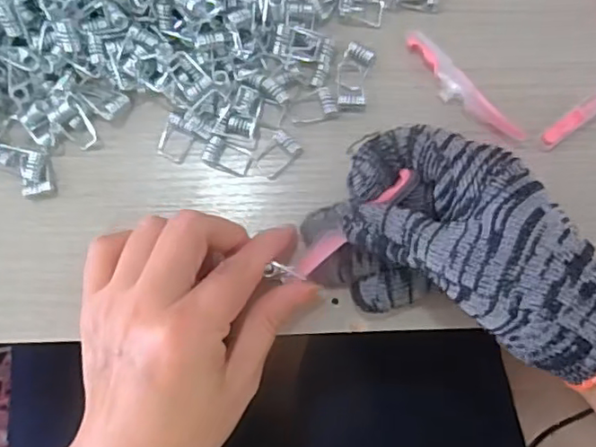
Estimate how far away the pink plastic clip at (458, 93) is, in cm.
30.1
